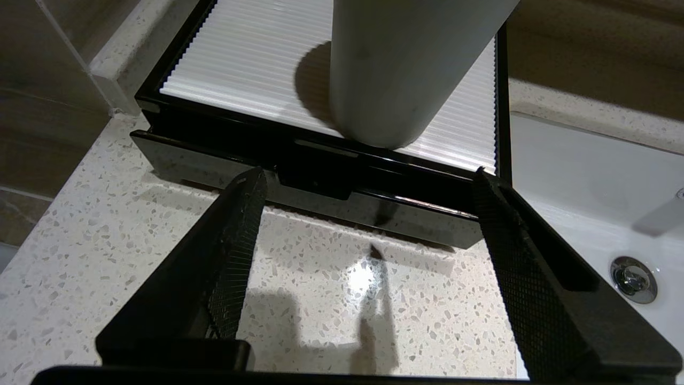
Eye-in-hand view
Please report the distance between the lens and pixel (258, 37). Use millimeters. about 220 mm
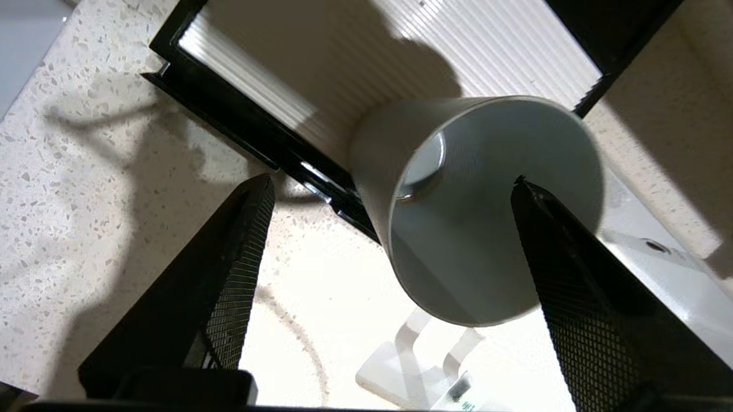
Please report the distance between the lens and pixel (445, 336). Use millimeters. about 357 mm
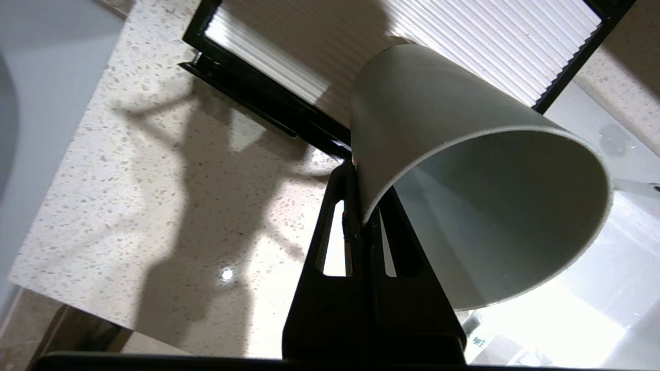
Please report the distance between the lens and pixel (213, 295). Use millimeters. about 324 mm
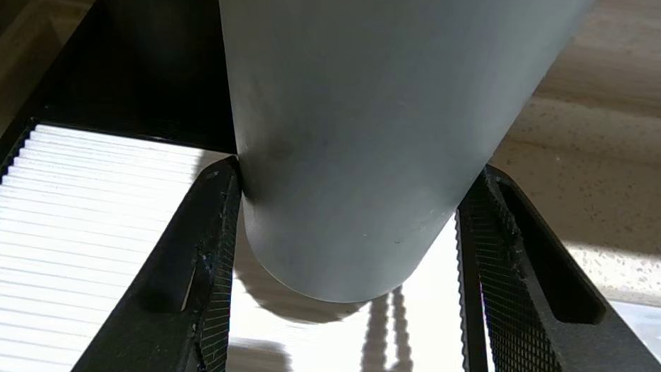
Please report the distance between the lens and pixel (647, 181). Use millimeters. about 323 mm
